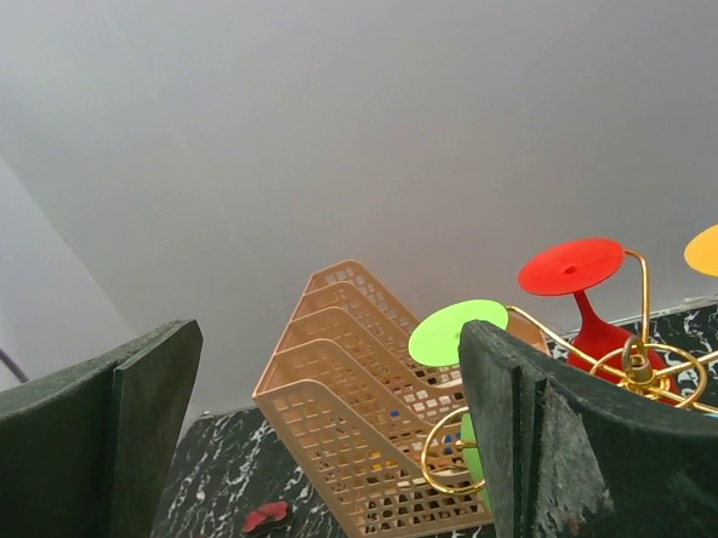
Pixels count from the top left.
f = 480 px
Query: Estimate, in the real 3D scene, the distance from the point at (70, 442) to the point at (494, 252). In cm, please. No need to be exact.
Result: 78
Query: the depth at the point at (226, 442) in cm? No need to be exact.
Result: 99
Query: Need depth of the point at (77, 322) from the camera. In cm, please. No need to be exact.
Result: 98
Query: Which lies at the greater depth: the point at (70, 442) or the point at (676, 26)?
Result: point at (676, 26)
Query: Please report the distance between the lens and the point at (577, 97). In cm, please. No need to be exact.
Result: 67
